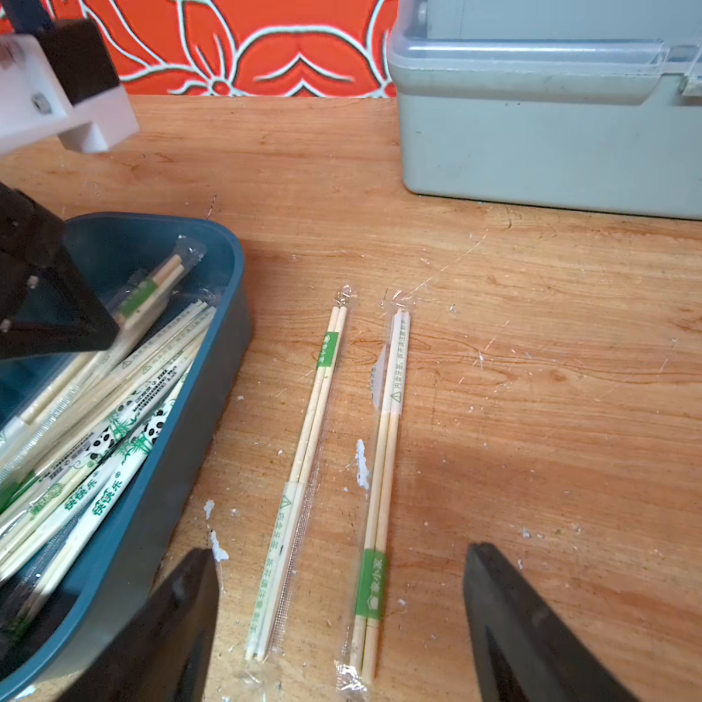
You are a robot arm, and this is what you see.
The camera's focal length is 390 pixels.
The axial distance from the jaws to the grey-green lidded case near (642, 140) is 9 in.
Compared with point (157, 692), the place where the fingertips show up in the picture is higher.
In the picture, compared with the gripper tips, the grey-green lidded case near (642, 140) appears higher.
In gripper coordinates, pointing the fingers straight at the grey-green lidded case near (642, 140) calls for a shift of 8 in right and 3 in up.
